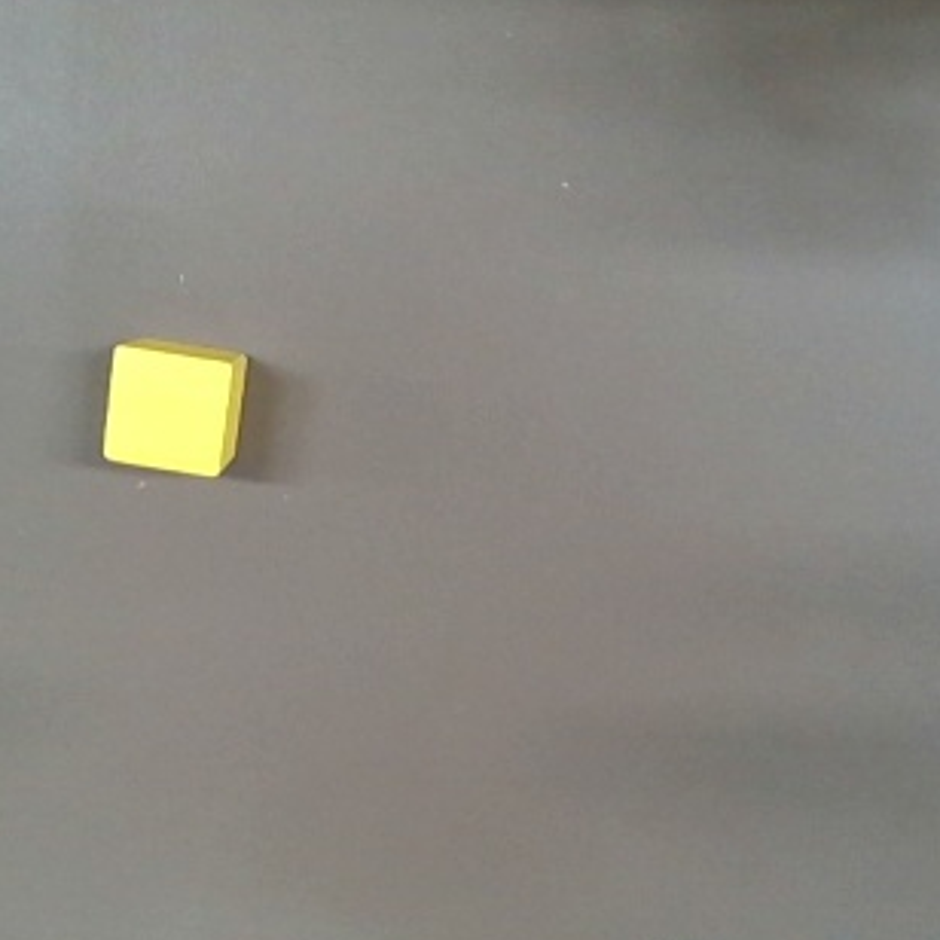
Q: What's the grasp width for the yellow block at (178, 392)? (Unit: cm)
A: 5.4 cm
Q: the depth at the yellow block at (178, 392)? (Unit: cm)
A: 49.0 cm
